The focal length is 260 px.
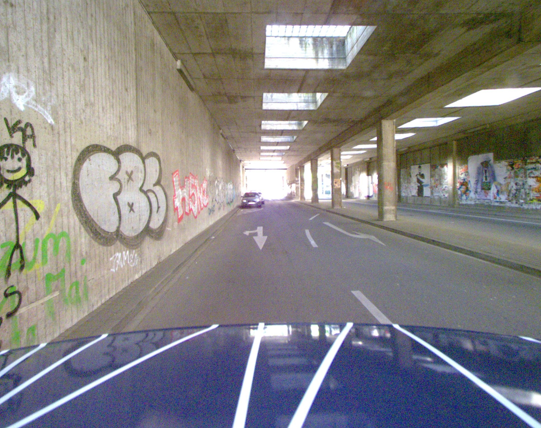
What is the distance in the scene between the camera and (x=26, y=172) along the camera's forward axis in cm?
230

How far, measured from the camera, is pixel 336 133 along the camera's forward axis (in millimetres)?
15157

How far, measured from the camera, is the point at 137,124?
4.40 m

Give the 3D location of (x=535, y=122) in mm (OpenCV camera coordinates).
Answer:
(12584, -4375, 12557)

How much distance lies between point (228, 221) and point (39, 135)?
38.3ft

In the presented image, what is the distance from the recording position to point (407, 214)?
15827 millimetres

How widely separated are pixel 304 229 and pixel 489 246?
222 inches

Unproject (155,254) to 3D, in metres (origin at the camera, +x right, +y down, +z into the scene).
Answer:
(-2.34, 0.81, 5.26)

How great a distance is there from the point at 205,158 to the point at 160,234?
5378 millimetres

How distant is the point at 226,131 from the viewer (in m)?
14.2

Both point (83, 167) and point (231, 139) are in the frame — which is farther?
point (231, 139)

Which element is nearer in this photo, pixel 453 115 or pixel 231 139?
pixel 453 115

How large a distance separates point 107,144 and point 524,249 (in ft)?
30.3

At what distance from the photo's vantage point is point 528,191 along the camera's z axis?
43.9 feet

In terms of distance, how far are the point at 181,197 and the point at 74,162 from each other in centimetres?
409

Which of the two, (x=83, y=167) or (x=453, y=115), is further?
(x=453, y=115)

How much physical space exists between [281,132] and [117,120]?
11684mm

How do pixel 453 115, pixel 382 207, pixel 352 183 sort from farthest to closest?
pixel 352 183 > pixel 453 115 > pixel 382 207

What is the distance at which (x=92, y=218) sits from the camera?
10.8ft

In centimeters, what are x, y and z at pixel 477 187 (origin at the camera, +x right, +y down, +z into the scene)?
(1262, -168, 1637)

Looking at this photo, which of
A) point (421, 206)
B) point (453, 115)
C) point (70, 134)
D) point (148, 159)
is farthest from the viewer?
point (421, 206)

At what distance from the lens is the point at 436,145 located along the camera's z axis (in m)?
19.3

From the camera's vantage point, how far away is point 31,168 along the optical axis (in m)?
2.36
